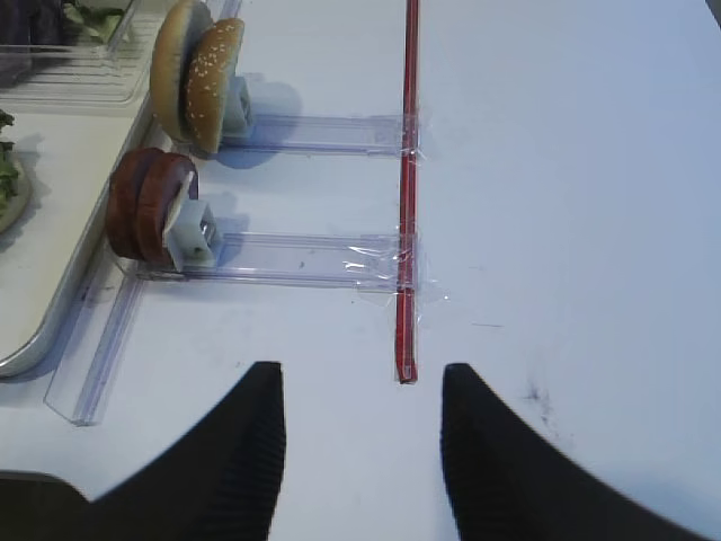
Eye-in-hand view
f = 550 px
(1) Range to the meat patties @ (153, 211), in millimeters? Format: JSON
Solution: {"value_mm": 293}
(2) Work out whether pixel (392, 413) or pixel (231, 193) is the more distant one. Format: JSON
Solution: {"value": "pixel (231, 193)"}
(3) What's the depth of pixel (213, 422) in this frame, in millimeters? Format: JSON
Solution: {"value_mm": 91}
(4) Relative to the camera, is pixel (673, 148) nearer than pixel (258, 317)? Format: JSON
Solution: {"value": false}
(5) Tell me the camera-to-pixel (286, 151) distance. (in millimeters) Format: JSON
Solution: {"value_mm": 402}
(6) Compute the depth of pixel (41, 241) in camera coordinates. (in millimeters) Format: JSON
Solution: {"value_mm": 354}
